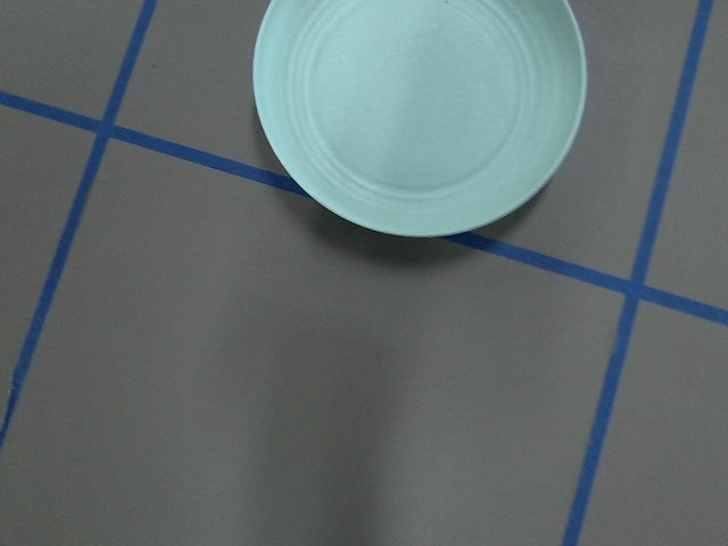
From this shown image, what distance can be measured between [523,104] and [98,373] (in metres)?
0.374

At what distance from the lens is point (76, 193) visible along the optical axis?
1.322 feet

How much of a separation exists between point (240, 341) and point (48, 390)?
0.490 feet

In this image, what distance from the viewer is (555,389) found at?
14.78 inches

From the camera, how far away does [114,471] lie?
384mm

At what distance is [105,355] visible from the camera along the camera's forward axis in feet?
1.285

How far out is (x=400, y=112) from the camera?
1.283 feet

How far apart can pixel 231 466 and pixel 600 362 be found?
0.906ft

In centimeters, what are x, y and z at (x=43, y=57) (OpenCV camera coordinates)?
(-25.3, -16.9, 41.3)

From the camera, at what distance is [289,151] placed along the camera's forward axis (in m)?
0.372

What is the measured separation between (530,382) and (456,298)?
80mm

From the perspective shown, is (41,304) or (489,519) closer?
(489,519)

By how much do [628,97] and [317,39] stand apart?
9.28 inches

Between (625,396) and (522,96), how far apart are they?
230 mm

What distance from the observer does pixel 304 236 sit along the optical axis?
391mm

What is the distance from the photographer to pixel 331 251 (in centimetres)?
38.9

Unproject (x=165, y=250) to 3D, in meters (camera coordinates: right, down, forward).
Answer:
(-0.150, -0.015, 0.396)

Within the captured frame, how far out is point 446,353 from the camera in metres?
0.381

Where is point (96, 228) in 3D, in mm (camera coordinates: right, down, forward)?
(-205, -33, 400)
